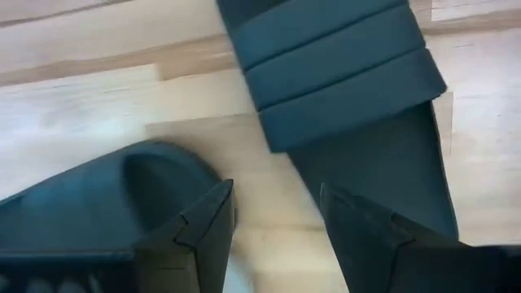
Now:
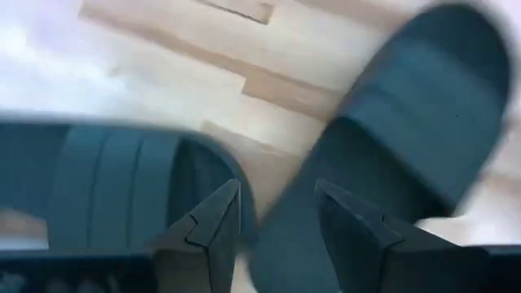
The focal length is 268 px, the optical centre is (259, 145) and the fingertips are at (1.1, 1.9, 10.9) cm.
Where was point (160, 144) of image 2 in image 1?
[106, 171]
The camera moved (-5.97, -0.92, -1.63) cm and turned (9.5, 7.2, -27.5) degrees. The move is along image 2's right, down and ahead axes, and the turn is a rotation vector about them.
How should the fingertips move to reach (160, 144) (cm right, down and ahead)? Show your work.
In image 1: (106, 171)
Lens distortion: small
Corrected for the turn = (106, 171) rotated by (-9.5, -7.2, 27.5) degrees = (52, 129)
Shift in x = 52 − 160 = -108 px
Pixels from centre = 52 − 259 = -207 px
Depth = (focal length × move right − pixels from centre × move ahead) / shift = (268 × (-5.97) − (-207) × (-1.63)) / (-108) = (-1599.96 − 337.41) / (-108) = -1937.37 / (-108) = 17.9 cm
Right of the camera = (x − centre x) × depth / focal length = (160 − 259) × 17.9 / 268 = -6.6 cm
Down from the camera = (y − centre y) × depth / focal length = (144 − 145) × 17.9 / 268 = -0.1 cm
From the fingertips = (right, down, depth) − fingertips = (-6.6, -0.1, 17.9) − (1.1, 1.9, 10.9) = (-7.7, -2.0, 7.0) cm
Is that point where the fingertips would close? no
